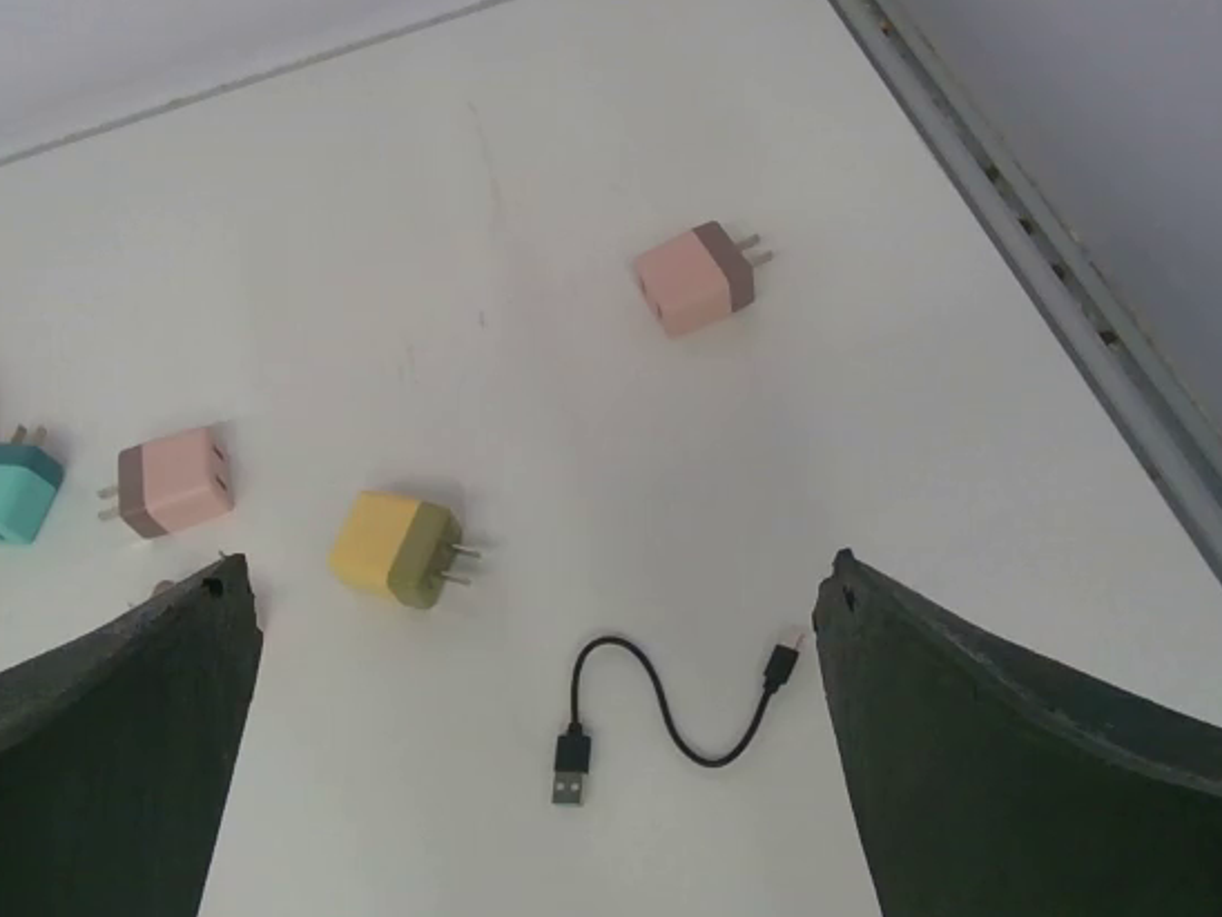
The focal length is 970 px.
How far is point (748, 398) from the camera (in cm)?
43.6
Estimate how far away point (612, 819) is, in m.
0.355
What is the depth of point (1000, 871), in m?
0.090
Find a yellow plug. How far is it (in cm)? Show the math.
Pixel: (398, 543)
Opposite edges: (342, 527), (452, 565)
Size in the image = sqrt((452 - 342)^2 + (565 - 527)^2) = 116 px
Physical size ≈ 5.0 cm
Depth = focal length * physical size / size in the image = 970 * 5.0 / 116 = 41.8 cm
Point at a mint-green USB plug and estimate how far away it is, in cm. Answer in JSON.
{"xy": [5, 491], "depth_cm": 46.0}
